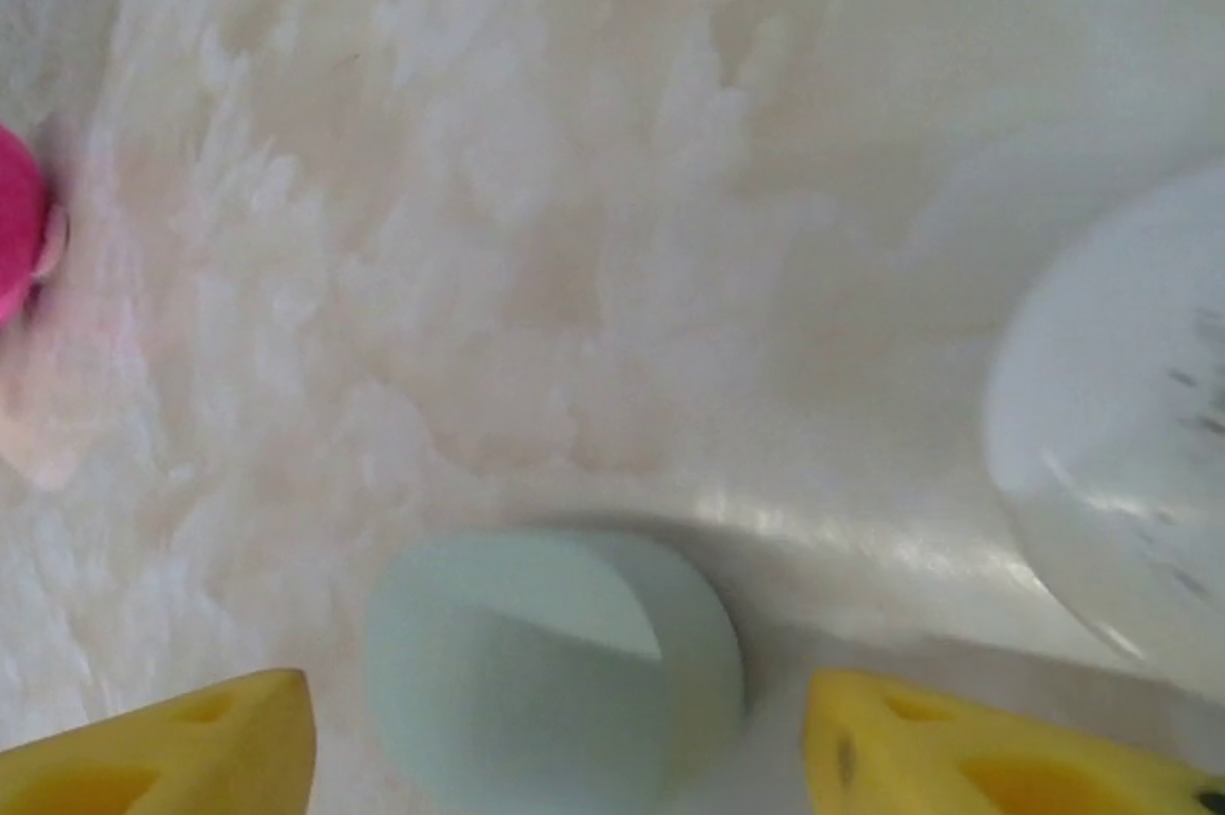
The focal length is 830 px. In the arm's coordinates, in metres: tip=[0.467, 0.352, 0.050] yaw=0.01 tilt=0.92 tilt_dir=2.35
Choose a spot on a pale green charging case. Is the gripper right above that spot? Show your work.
Pale green charging case: pixel (553, 681)
Where the gripper would land: (613, 698)
Gap right in the image ≈ -0.010 m
Gap up in the image ≈ 0.000 m
Image right, in the arm's axes = (cos(yaw), sin(yaw)) = (cos(0.01), sin(0.01)) = (1.000, 0.010)
Image up, in the arm's axes = (-sin(yaw), cos(yaw)) = (-0.010, 1.000)
Move = gap right × image right + gap up × image up = -0.010 × (1.000, 0.010) + 0.000 × (-0.010, 1.000) = (-0.010, 0.000) m
Goal = tip + move = (0.467, 0.352) + (-0.010, 0.000) = (0.457, 0.352) m
Distance to move = √((-0.010)² + 0.000²) = 0.010 m
Lined up (within 0.02 m)? 0.010 < 0.02, so yes
